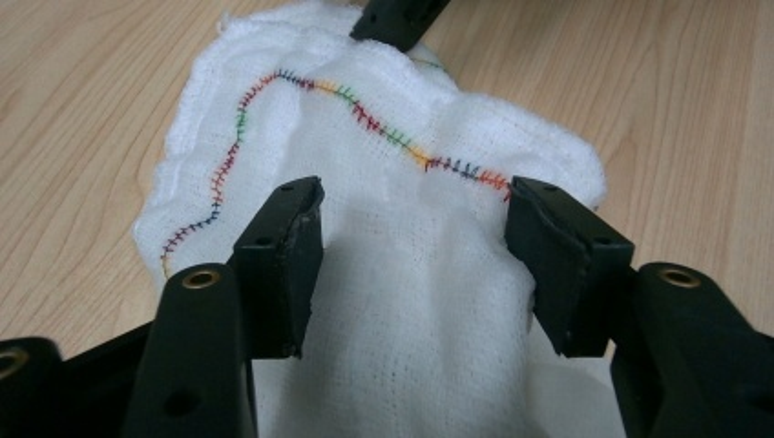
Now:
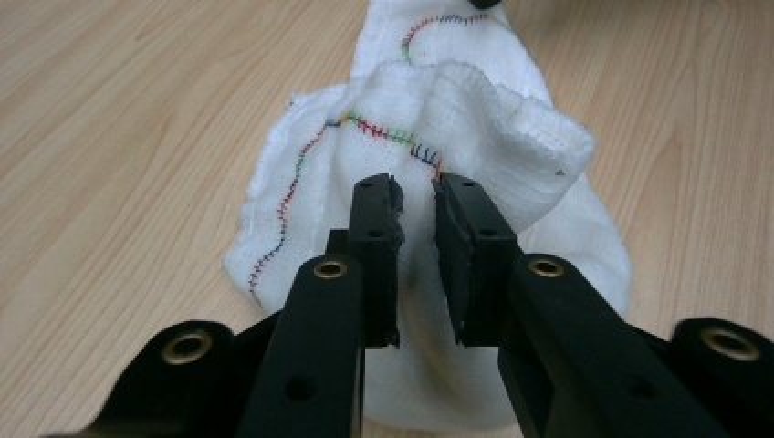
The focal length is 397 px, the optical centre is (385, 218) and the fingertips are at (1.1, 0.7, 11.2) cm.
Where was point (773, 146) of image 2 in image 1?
[738, 148]
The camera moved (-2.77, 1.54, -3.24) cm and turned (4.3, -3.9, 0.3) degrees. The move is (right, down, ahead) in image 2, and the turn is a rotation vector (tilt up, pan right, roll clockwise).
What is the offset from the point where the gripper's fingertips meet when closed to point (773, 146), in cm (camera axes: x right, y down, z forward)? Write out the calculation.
In image 1: (738, 148)
Lens distortion: small
Without the rotation = (738, 148) rotated by (-4.3, 3.9, -0.3) degrees = (785, 173)
Disparity in y = 173 − 146 = 27 px
Pixels from centre = 173 − 218 = -45 px
Depth = (focal length × move down − pixels from centre × move ahead) / disparity = (397 × 1.54 − (-45) × (-3.24)) / 27 = (611.38 − 145.8) / 27 = 465.58 / 27 = 17.2 cm
Right of the camera ≈ 17.0 cm
Down from the camera ≈ -3.1 cm
Offset = (right, down, depth) − fingertips = (17.0, -3.1, 17.2) − (1.1, 0.7, 11.2) = (15.9, -3.8, 6.0) cm
Would closing now pinch that exact spot? no
